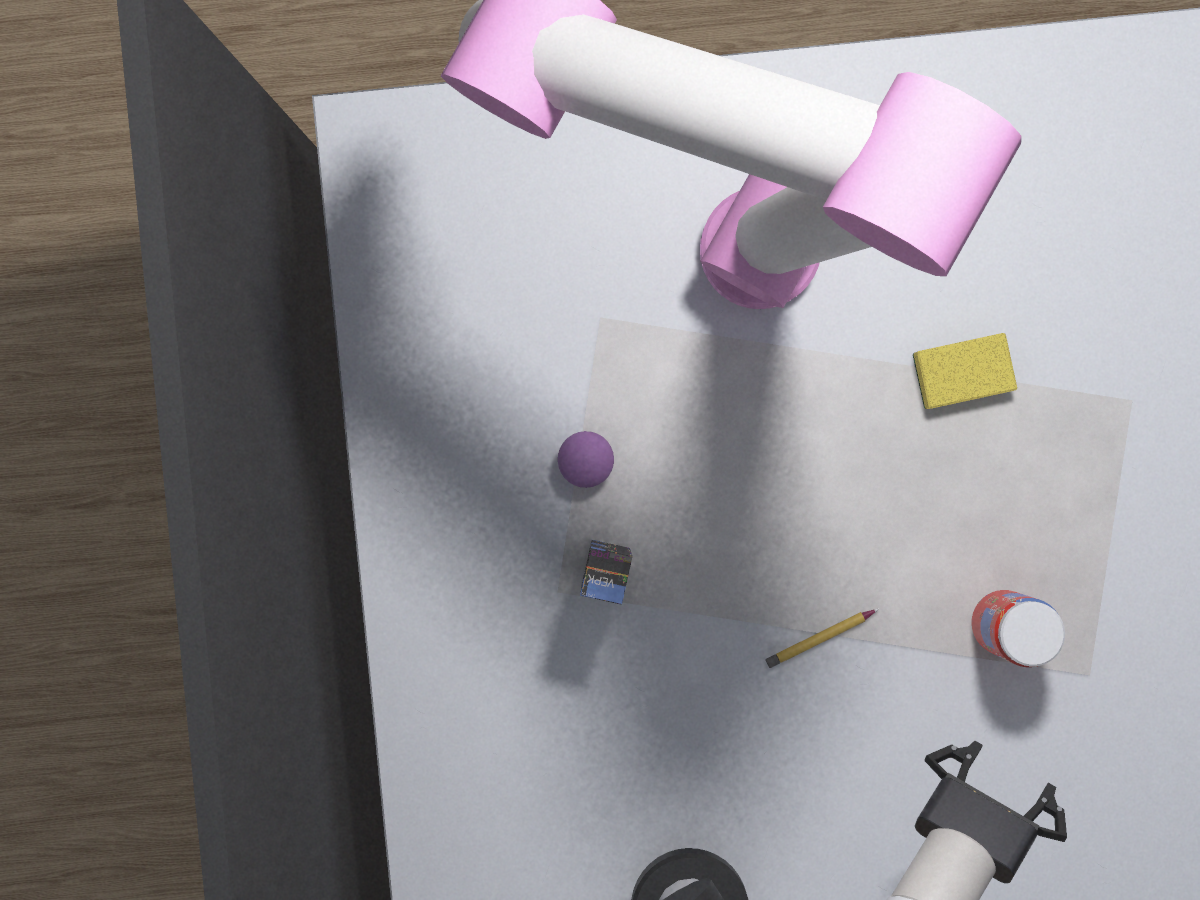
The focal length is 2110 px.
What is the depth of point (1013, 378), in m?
2.104
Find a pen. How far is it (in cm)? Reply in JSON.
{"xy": [819, 638], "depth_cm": 212.6}
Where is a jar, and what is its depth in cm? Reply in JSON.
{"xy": [1018, 628], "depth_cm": 198.8}
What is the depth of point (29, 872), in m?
2.781
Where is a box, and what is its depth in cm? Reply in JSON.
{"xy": [606, 572], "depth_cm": 195.0}
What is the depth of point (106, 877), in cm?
278.1
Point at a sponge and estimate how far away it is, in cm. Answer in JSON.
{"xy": [965, 371], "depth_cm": 210.4}
